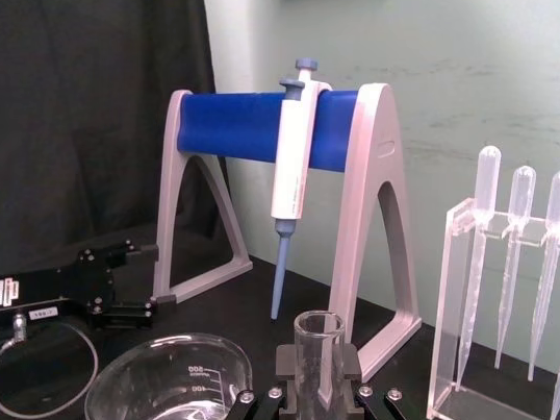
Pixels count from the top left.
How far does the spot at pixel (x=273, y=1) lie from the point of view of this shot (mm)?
892 mm or so.

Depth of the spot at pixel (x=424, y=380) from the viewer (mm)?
402 mm.

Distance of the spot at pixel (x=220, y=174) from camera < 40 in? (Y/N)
Y

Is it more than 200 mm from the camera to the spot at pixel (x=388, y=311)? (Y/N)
Y

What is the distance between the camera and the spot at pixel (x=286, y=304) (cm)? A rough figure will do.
Its depth is about 55 cm.

